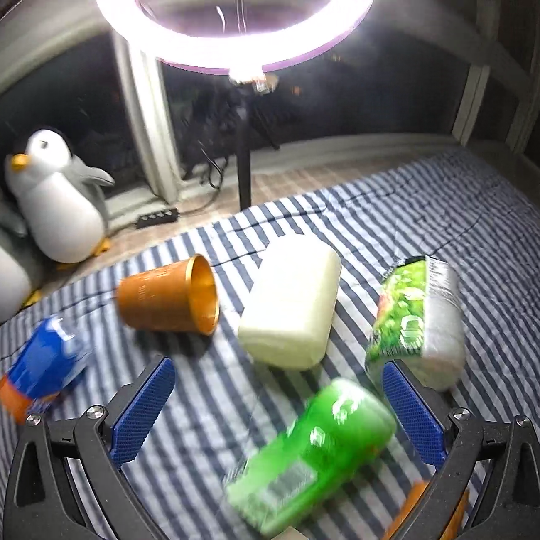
(1) If the gripper ignored the item closer to the image's top edge, which of the orange-brown cup or the green bottle at column 311, row 453 would it pick?
Solution: the green bottle
(2) Relative to the orange-brown cup, is steering to the left a move away from or toward it?
Solution: toward
(3) From the camera's view, is the claim 'the orange-brown cup is not right of the white block at column 292, row 303' mistaken?
Solution: no
